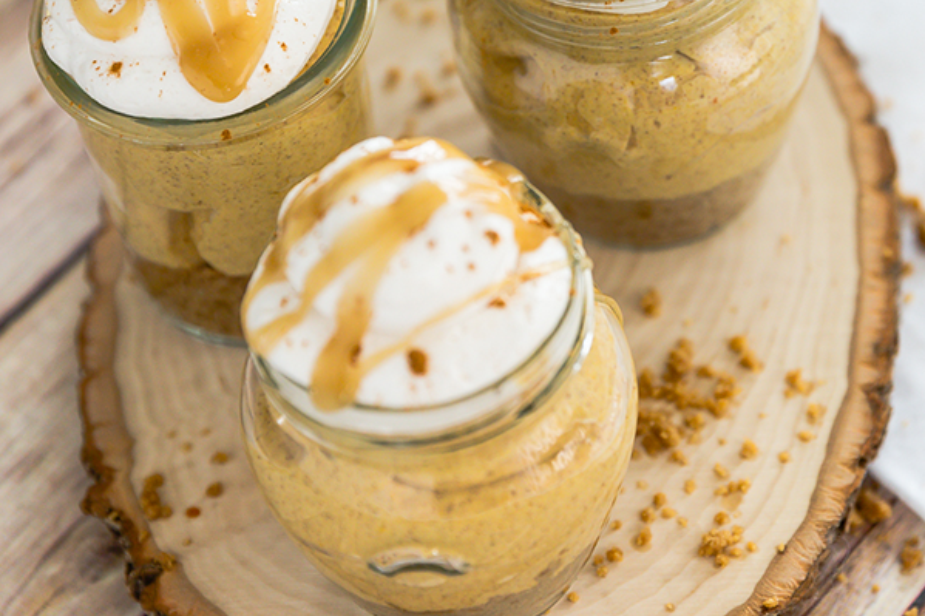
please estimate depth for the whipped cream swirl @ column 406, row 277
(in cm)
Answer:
The whipped cream swirl @ column 406, row 277 sits about 40.1 centimeters away.
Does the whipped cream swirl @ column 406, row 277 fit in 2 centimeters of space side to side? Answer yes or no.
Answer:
no
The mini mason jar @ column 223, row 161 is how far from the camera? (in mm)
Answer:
Approximately 452 millimeters.
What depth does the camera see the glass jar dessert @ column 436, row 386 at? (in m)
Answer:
That's 0.399 meters.
